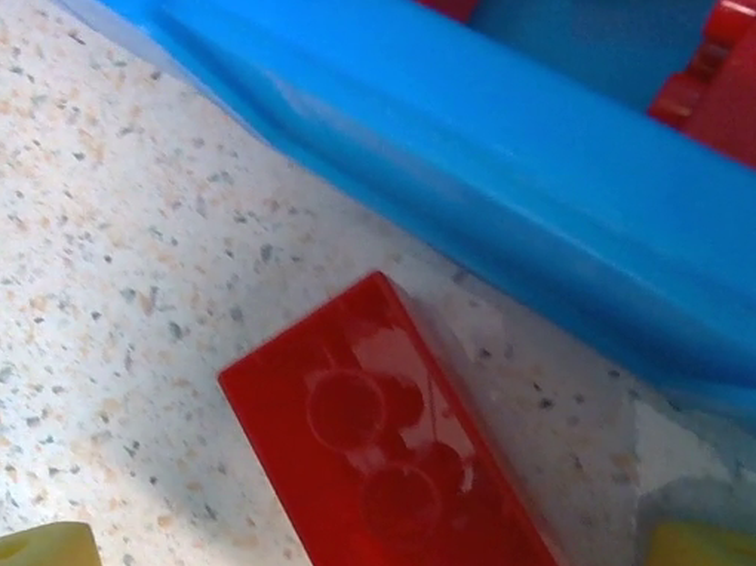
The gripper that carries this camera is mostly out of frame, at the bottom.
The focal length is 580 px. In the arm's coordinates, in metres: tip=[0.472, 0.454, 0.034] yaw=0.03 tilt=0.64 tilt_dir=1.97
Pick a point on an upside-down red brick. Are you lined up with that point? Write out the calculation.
Upside-down red brick: pixel (418, 492)
Going straight down, the gripper lands at: (369, 550)
Offset right in the picture ~ 0.009 m
Offset up in the picture ~ 0.010 m
Picture right, in the arm's axes = (cos(yaw), sin(yaw)) = (cos(0.03), sin(0.03)) = (1.000, 0.030)
Picture up, in the arm's axes = (-sin(yaw), cos(yaw)) = (-0.030, 1.000)
Move = offset right * picture right + offset up * picture up = 0.009 * (1.000, 0.030) + 0.010 * (-0.030, 1.000) = (0.009, 0.010) m
New position = tip + move = (0.472, 0.454) + (0.009, 0.010) = (0.481, 0.464) m
Length of the move = sqrt(0.009**2 + 0.010**2) = 0.013 m
Lined up (within 0.02 m)? 0.013 < 0.02, so yes
